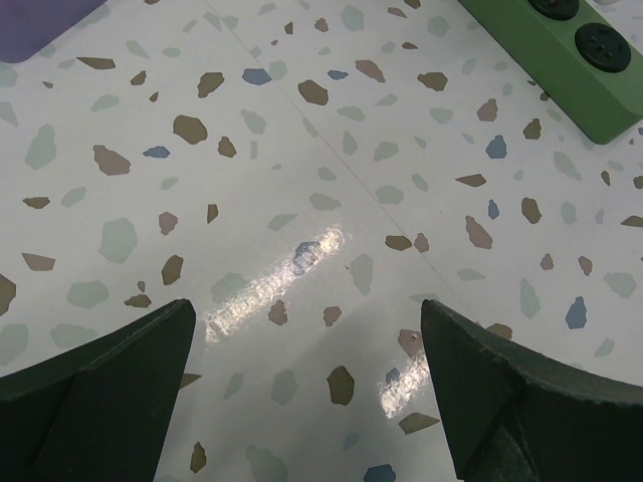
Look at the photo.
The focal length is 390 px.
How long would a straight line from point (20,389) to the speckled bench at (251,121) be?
Around 6.5 inches
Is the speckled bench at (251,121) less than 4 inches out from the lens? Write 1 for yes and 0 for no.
0
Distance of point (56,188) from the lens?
Around 6.9 inches
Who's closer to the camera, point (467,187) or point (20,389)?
Point (20,389)
